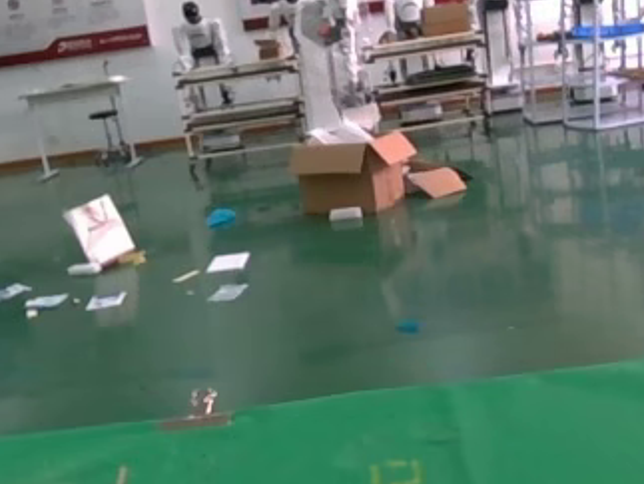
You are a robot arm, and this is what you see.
[request] is the camera less than 210 centimetres away from pixel (633, 188)
[reply] No
[request] What's the as-the-crow-flies distance from pixel (182, 301) to pixel (24, 162)? A rough figure will do. Write numbers in words.
[reply] Three hundred seventy-three centimetres
[request] How far is pixel (182, 301) from me, looking through this camera? A rough figure will do. Write numbers in words.
[reply] Three hundred seventy-one centimetres
[request] Check which of pixel (24, 162) and pixel (44, 228) is farther from the camera.
[reply] Pixel (24, 162)
[request] How much farther away does pixel (210, 210) sit than pixel (487, 279)? A rough figure will do. Write numbers in words.
[reply] One hundred seventy-seven centimetres
[request] Give me the depth of pixel (639, 307). A rough figure will do. Write numbers in words.
[reply] Two hundred ninety-five centimetres
